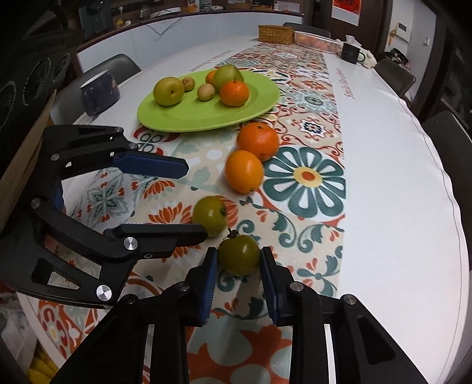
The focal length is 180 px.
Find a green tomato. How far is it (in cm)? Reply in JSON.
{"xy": [209, 211], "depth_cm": 12.6}
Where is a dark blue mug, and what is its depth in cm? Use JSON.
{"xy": [100, 92], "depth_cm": 25.0}
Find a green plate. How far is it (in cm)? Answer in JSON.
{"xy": [192, 115], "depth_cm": 22.3}
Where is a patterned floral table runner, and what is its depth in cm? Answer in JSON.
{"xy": [295, 212], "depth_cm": 15.0}
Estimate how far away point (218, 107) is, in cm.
23.1
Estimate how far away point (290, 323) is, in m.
0.064
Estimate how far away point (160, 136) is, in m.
0.211
